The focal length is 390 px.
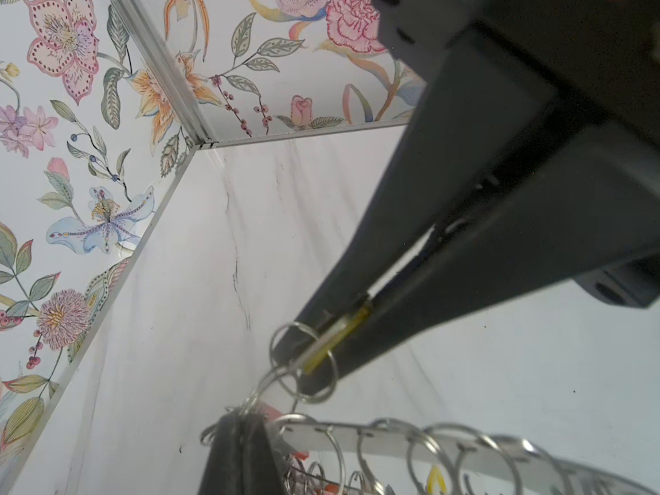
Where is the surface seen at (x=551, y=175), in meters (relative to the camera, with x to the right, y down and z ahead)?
(0.036, -0.012, 0.076)

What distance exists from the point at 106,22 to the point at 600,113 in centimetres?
78.3

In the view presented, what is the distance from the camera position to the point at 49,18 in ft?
1.665

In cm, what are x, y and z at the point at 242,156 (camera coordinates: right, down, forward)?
(-17.5, -17.0, 73.7)

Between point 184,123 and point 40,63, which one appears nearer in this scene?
point 40,63

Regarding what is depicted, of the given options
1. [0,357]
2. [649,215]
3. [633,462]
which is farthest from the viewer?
[0,357]

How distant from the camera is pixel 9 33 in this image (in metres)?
0.455

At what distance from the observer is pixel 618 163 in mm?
73

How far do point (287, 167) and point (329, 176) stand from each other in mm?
89

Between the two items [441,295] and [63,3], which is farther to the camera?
[63,3]

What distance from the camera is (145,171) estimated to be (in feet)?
2.383

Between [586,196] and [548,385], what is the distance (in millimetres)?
382

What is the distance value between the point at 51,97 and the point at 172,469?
1.769ft

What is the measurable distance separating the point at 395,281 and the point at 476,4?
52mm

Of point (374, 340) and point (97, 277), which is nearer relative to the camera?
point (374, 340)

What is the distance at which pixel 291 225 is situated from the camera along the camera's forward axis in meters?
0.599

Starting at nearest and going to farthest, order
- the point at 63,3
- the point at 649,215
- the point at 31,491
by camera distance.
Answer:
the point at 649,215 → the point at 31,491 → the point at 63,3

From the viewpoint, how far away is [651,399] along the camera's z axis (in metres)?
0.389

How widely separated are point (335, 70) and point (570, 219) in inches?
26.88

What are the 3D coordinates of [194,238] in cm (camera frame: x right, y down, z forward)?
(-23.6, -1.4, 63.5)

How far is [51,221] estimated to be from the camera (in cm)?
53.9

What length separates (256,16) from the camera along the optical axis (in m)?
0.634

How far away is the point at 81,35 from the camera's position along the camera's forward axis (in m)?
0.563
